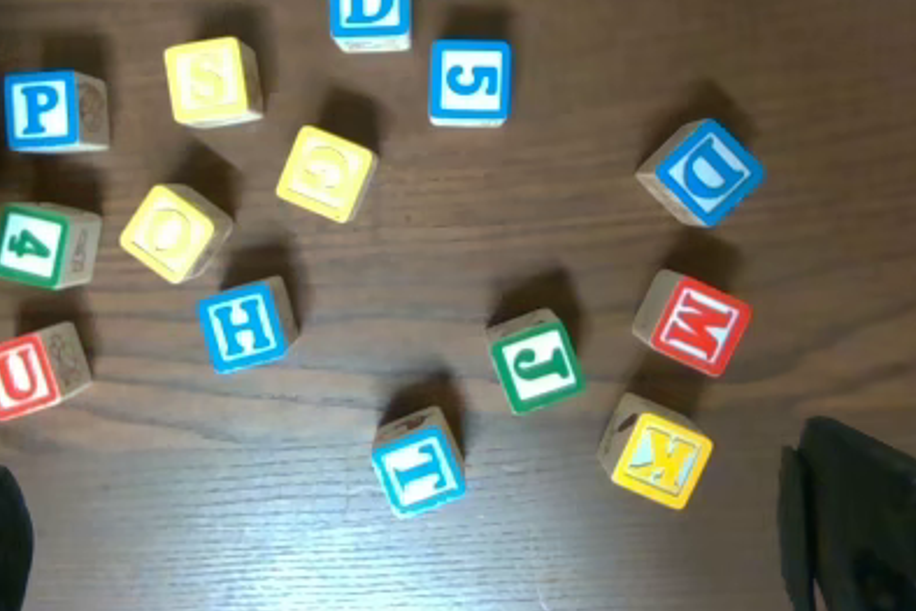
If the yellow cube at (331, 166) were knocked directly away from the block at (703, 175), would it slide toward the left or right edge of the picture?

Left.

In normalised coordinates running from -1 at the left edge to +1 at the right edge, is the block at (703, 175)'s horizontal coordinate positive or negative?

Positive.

